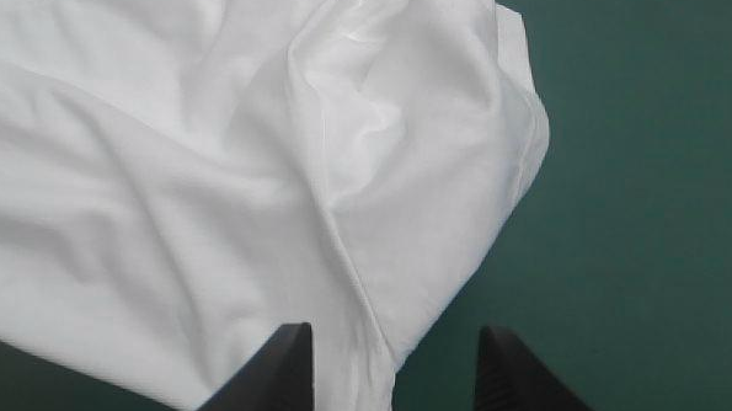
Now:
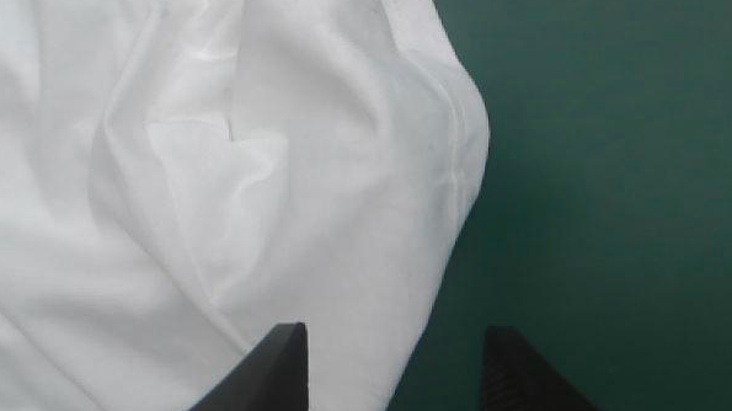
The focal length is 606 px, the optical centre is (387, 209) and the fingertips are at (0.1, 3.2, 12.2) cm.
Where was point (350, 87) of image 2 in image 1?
[476, 73]
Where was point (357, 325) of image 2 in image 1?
[430, 251]
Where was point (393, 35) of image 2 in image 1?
[497, 57]
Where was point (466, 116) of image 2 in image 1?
[538, 126]
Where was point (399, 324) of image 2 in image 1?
[462, 257]
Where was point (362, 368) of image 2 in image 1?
[423, 288]
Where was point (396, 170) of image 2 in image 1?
[493, 139]
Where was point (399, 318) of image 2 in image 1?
[463, 252]
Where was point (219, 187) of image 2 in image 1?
[352, 125]
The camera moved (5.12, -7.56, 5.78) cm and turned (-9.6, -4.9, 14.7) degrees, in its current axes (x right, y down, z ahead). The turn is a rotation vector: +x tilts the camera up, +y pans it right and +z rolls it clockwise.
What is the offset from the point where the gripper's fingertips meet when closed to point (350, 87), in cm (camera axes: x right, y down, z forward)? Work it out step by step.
Match in image 1: (476, 73)
Lens distortion: small
Corrected for the turn = (476, 73) rotated by (9.6, 4.9, -14.7) degrees = (482, -68)
Disparity in y = -68 - 87 = -155 px
Pixels from centre = -68 - 209 = -277 px
Depth = (focal length · move down - pixels from centre · move ahead) / disparity = (606 · (-7.56) - (-277) · 5.78) / (-155) = (-4581.36 - (-1601.06)) / (-155) = -2980.3 / (-155) = 19.2 cm
Right of the camera = (x - centre x) · depth / focal length = (350 - 387) · 19.2 / 606 = -1.2 cm
Down from the camera = (y - centre y) · depth / focal length = (87 - 209) · 19.2 / 606 = -3.9 cm
From the fingertips = (right, down, depth) - fingertips = (-1.2, -3.9, 19.2) - (0.1, 3.2, 12.2) = (-1.3, -7.1, 7.0) cm
If I closed now, would that point be between the fingertips? no
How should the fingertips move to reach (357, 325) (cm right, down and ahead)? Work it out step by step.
Match in image 1: (430, 251)
Lens distortion: small
Corrected for the turn = (430, 251) rotated by (9.6, 4.9, -14.7) degrees = (479, 131)
Disparity in y = 131 - 325 = -194 px
Pixels from centre = 131 - 209 = -78 px
Depth = (focal length · move down - pixels from centre · move ahead) / disparity = (606 · (-7.56) - (-78) · 5.78) / (-194) = (-4581.36 - (-450.84)) / (-194) = -4130.52 / (-194) = 21.3 cm
Right of the camera = (x - centre x) · depth / focal length = (357 - 387) · 21.3 / 606 = -1.1 cm
Down from the camera = (y - centre y) · depth / focal length = (325 - 209) · 21.3 / 606 = 4.1 cm
From the fingertips = (right, down, depth) - fingertips = (-1.1, 4.1, 21.3) - (0.1, 3.2, 12.2) = (-1.2, 0.9, 9.1) cm
If I closed now, would that point be between the fingertips? no
